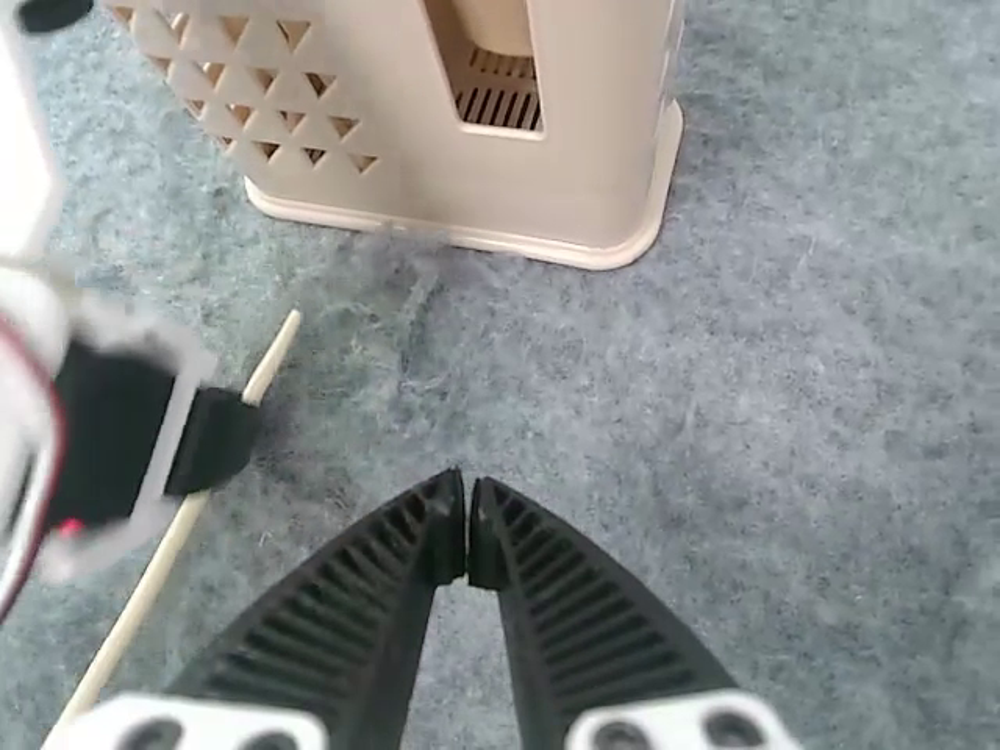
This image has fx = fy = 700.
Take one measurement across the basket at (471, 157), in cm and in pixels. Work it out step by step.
Physical span ≈ 14.0 cm
Edge pixels: (211, 135), (682, 135)
Span in pixels = 682 - 211 = 471 px
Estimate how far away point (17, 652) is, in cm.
19.3
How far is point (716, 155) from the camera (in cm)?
21.9
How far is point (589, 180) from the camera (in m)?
0.177
